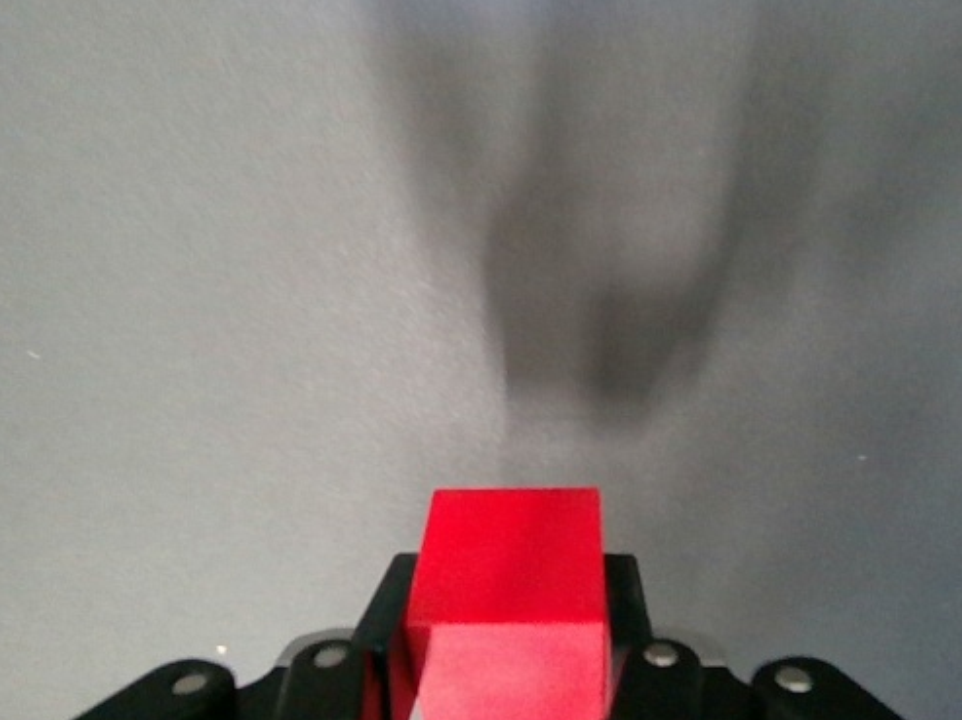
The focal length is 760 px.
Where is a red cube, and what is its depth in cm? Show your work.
Pixel: (510, 592)
Edge pixels: (406, 617), (605, 614)
Apparent size = sqrt((605 - 406)^2 + (617 - 614)^2) = 199 px
Actual size ≈ 3.3 cm
Distance from the camera = focal length * actual size / apparent size = 760 * 3.3 / 199 = 12.6 cm
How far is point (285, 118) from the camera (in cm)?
16.0
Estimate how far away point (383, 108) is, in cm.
15.9
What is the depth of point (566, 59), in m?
0.152
